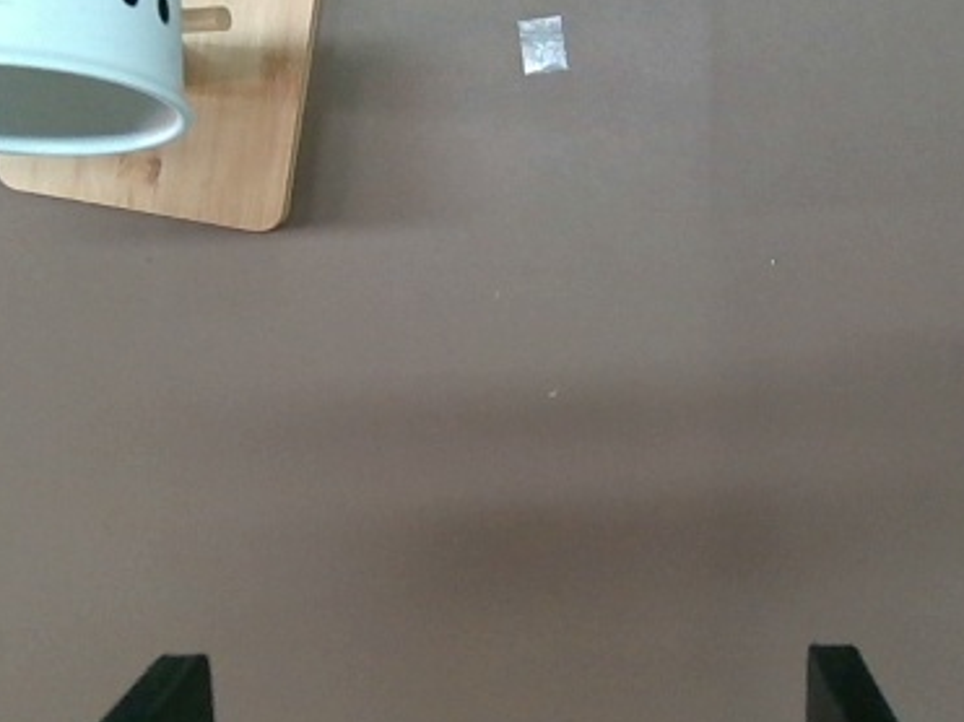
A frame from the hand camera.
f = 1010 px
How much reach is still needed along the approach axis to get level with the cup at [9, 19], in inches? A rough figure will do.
About 5 inches.
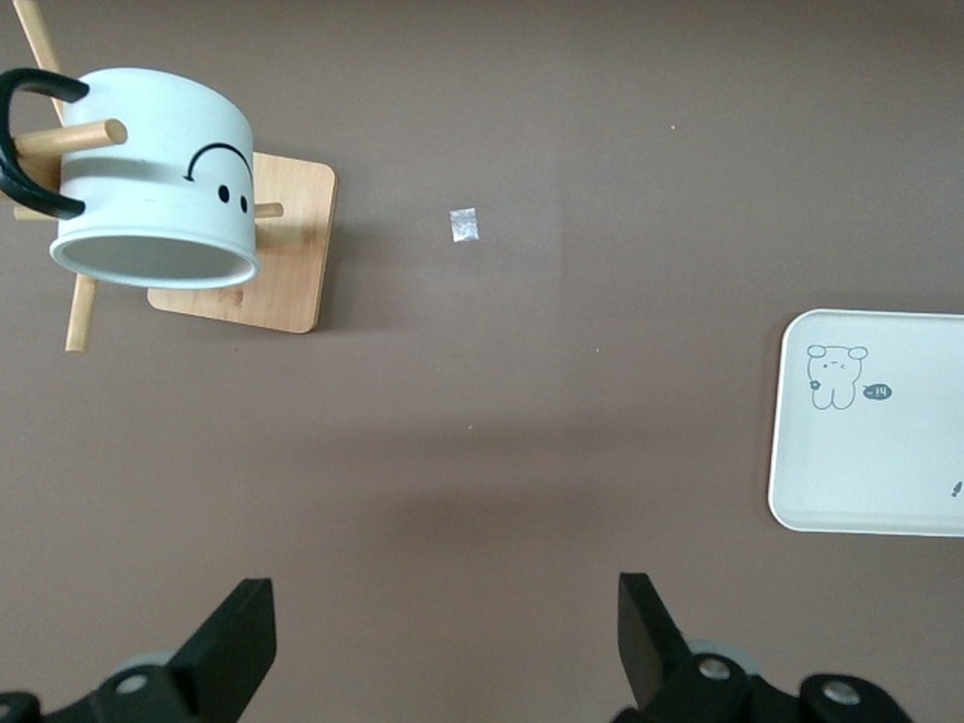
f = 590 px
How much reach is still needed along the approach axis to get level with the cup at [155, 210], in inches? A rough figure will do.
About 5 inches.
